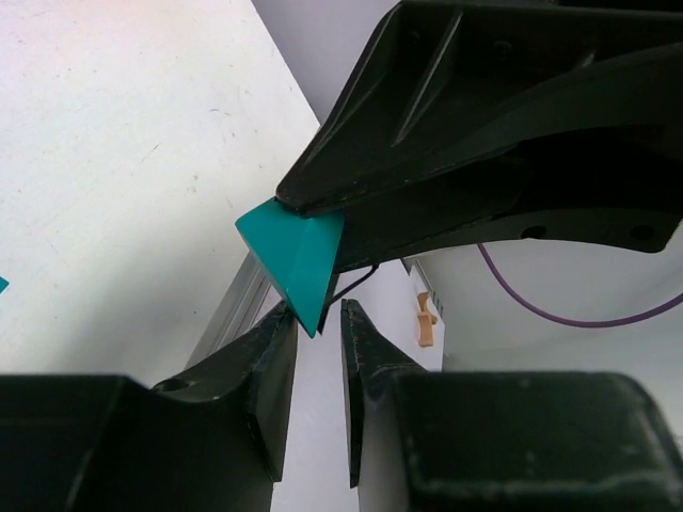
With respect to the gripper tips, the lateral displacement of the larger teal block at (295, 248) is 0.5 cm to the left.
